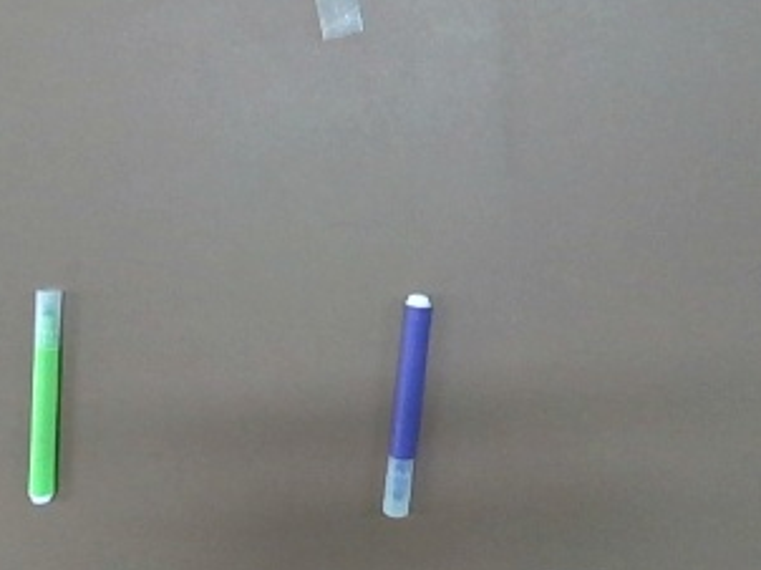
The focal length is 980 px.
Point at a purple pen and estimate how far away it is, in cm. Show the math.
Pixel: (419, 308)
Endpoints: (395, 516), (418, 295)
Size in the image = √((418 − 395)² + (516 − 295)²) = 222 px
Actual size ≈ 13.3 cm
Distance = focal length × actual size / size in the image = 980 × 13.3 / 222 = 58.7 cm
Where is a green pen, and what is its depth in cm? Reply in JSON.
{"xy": [49, 301], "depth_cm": 59.6}
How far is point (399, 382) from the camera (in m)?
0.577
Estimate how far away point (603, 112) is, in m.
0.560
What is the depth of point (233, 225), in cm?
58.6
